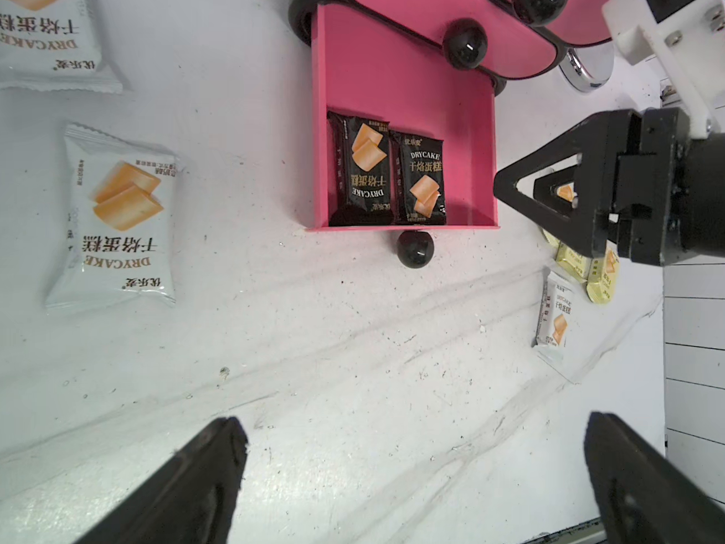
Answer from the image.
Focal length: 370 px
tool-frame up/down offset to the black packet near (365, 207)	down by 2.9 cm
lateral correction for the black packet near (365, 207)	left
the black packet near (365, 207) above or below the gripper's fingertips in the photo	above
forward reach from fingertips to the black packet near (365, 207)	18.5 cm
